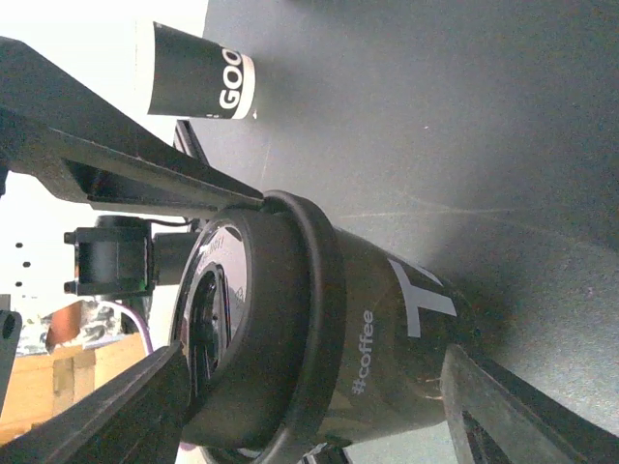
distance camera pixel (112,188)
Use m. 0.131
From the camera's point of view, which is nearer: pixel (338,26) or pixel (388,152)? pixel (388,152)
Order pixel (231,402) and pixel (324,38) by distance to the camera: which is closest? pixel (231,402)
Tell me the distance from the viewpoint to pixel (503,263). Use m. 0.146
Between pixel (388,152) and pixel (231,402), what's the distance in m? 0.154
Give me the depth of pixel (331,445). Use m. 0.101
